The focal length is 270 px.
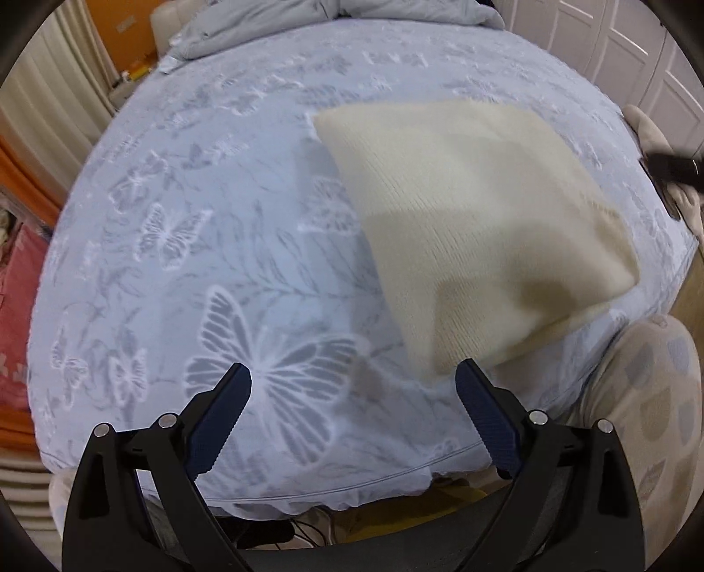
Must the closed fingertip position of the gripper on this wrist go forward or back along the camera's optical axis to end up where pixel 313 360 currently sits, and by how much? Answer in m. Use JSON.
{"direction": "forward", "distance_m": 0.065}

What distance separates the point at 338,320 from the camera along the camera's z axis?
0.21 meters

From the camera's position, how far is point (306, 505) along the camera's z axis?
0.17m

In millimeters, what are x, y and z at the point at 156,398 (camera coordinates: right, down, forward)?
(-179, 103, 186)

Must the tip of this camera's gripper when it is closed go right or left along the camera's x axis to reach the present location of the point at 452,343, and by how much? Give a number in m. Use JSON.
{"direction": "right", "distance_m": 0.056}

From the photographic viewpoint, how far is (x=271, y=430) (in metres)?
0.18

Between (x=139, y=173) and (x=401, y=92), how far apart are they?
0.45 metres

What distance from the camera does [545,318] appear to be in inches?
5.61

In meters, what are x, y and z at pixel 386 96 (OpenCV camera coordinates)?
(0.053, -0.289, 0.335)

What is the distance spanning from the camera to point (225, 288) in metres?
0.22

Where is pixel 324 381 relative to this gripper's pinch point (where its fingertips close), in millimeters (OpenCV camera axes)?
(-19, 35, 59)

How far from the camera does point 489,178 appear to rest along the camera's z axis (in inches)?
6.92

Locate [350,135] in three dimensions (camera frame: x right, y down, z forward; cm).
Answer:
(-0.1, -12.7, 20.3)

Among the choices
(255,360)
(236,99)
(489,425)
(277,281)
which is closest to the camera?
(489,425)

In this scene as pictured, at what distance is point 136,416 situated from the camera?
178mm

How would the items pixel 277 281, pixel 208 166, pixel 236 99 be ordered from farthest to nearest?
1. pixel 236 99
2. pixel 208 166
3. pixel 277 281

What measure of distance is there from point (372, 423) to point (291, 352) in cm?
8.0

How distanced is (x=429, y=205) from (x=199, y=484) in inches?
11.38

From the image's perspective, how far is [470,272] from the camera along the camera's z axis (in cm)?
14.6

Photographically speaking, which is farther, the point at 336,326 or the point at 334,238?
the point at 334,238

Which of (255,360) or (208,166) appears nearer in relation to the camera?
(255,360)

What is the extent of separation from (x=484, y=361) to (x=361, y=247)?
138mm

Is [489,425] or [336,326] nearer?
[489,425]

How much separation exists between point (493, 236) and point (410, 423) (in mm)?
140

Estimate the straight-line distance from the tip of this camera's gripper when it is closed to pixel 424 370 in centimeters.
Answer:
4.4

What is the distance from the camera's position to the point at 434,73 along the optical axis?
14.70 inches

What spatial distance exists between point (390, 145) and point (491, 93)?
0.35 m
